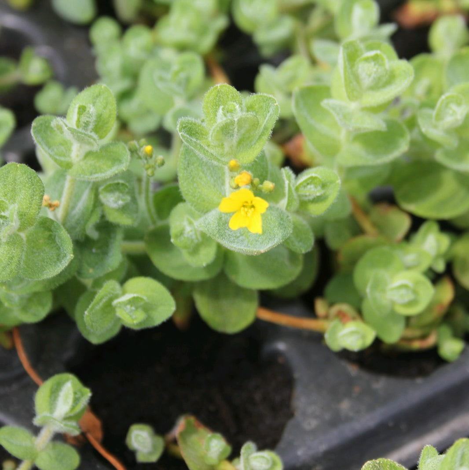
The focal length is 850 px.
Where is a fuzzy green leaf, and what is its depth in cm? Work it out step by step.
Pixel: (243, 236)
Endpoints: (197, 227), (291, 231)
Apparent size = sqrt((291 - 197)^2 + (231 - 227)^2) = 94 px
Actual size ≈ 1.8 cm
Depth = focal length * actual size / apparent size = 850 * 1.8 / 94 = 16.3 cm
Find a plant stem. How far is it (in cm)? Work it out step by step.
Pixel: (293, 320)
Endpoints: (256, 313), (327, 327)
Apparent size = sqrt((327 - 256)^2 + (327 - 313)^2) = 72 px
Actual size ≈ 1.8 cm
Depth = focal length * actual size / apparent size = 850 * 1.8 / 72 = 21.2 cm
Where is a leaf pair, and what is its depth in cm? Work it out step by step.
Pixel: (123, 308)
Endpoints: (76, 320), (170, 296)
Apparent size = sqrt((170 - 76)^2 + (320 - 296)^2) = 97 px
Actual size ≈ 2.1 cm
Depth = focal length * actual size / apparent size = 850 * 2.1 / 97 = 18.4 cm
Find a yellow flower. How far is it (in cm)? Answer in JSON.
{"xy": [244, 210], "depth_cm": 16.7}
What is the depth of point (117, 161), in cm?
17.6
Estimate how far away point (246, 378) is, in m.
0.214
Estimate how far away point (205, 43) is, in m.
0.261
